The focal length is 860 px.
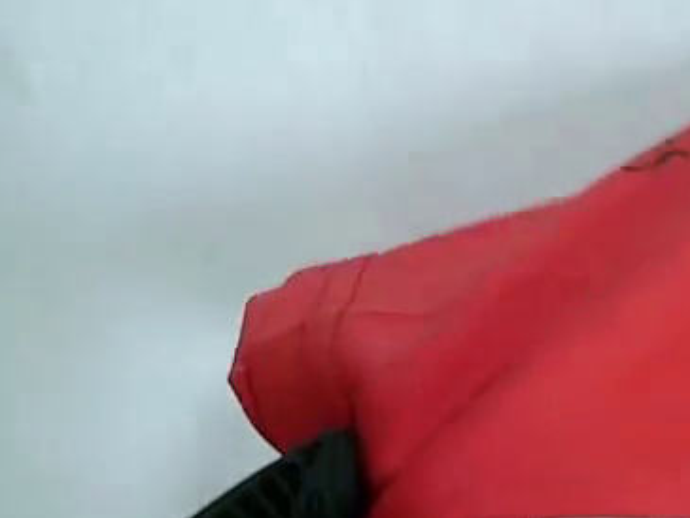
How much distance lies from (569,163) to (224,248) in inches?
3.91

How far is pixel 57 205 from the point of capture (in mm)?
255

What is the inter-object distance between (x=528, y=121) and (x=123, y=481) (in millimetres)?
159

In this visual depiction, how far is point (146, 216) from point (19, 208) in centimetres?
3.8

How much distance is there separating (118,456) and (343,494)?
15.8 centimetres

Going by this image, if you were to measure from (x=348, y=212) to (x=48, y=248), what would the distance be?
0.293 ft

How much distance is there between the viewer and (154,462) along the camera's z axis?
0.26 metres

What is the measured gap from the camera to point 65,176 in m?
0.25

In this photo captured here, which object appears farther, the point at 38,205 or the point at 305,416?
the point at 38,205

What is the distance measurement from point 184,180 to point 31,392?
8.0cm

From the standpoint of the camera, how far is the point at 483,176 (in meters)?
0.23

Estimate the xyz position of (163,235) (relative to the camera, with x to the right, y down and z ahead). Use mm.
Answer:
(-52, -7, 251)

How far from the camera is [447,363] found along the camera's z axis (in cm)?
13.3

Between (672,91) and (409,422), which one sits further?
(672,91)

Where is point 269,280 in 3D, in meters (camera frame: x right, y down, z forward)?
(-0.022, 0.006, 0.249)

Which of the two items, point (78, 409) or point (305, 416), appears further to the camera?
point (78, 409)

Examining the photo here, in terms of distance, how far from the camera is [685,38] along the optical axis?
21.9cm

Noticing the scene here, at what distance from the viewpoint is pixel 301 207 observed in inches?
9.64

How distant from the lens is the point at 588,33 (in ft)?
0.73

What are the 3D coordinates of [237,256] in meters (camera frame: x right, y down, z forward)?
(-0.031, -0.001, 0.249)

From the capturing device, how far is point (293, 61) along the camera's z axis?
239 mm
